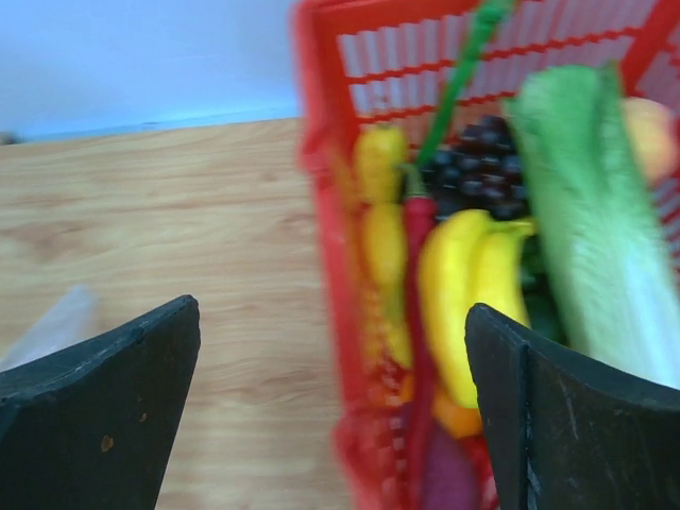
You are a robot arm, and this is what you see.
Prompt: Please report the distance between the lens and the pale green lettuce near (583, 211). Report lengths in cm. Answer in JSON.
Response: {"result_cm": 31.2}

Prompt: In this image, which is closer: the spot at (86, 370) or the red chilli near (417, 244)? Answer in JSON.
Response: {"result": "spot at (86, 370)"}

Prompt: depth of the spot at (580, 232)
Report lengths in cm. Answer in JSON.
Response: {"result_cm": 31.4}

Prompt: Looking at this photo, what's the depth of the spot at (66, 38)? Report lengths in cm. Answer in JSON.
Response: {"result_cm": 50.0}

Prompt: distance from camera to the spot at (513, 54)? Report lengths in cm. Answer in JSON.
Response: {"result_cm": 38.6}

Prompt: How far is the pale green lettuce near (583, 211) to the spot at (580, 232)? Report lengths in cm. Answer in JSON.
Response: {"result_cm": 1.4}

